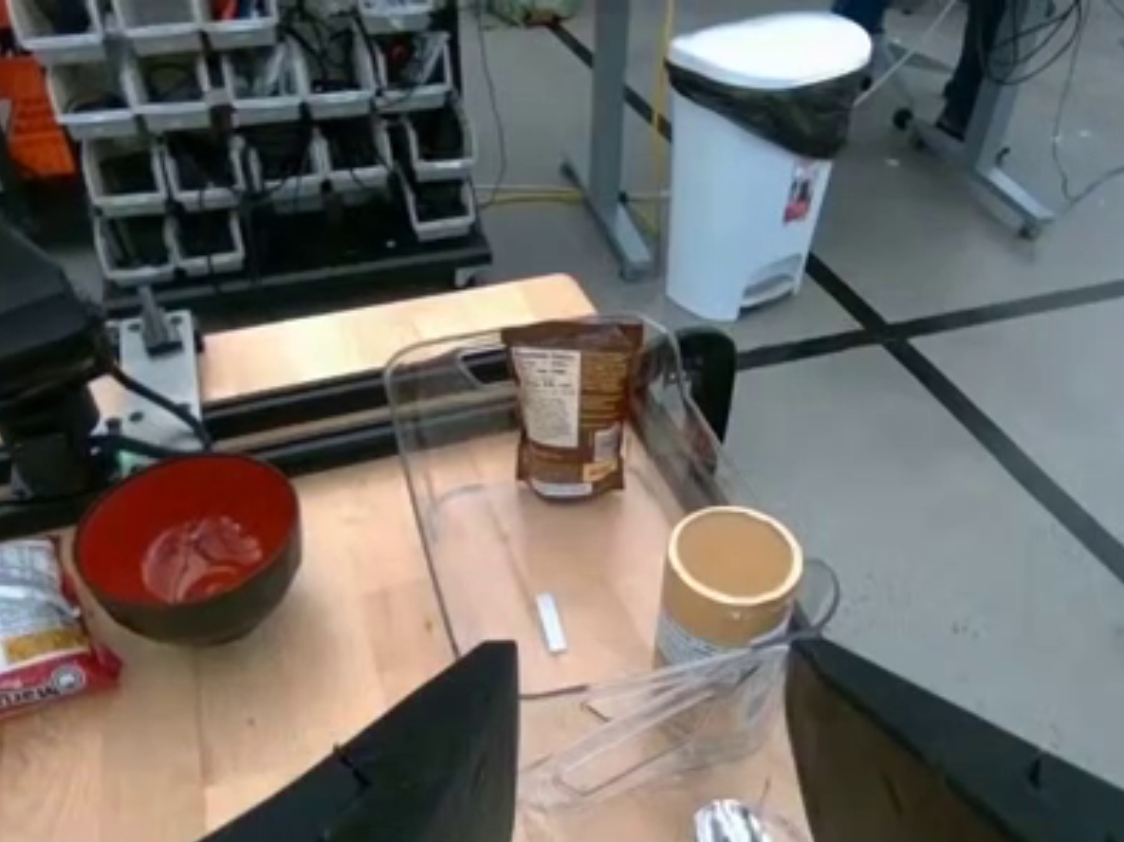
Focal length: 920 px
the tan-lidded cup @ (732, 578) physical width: 6 centimeters.
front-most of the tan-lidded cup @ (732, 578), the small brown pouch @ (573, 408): The tan-lidded cup.
